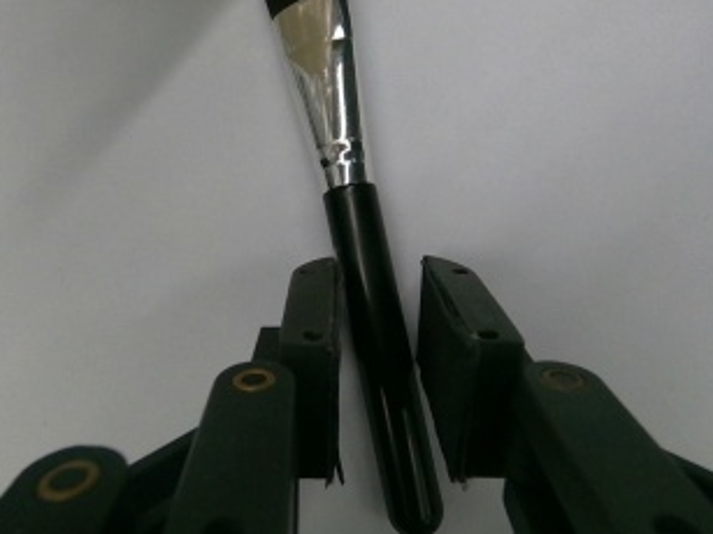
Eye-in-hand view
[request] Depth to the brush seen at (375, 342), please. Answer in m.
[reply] I'd say 0.092 m.
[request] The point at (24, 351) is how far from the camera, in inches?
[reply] 4.7 in, roughly.
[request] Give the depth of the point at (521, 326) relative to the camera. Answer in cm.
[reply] Estimated at 11.3 cm.
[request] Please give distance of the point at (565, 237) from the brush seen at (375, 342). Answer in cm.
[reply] It's about 5.2 cm.
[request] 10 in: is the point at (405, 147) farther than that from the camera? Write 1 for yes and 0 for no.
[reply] 0
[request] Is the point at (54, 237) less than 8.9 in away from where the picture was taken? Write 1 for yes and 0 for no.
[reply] 1
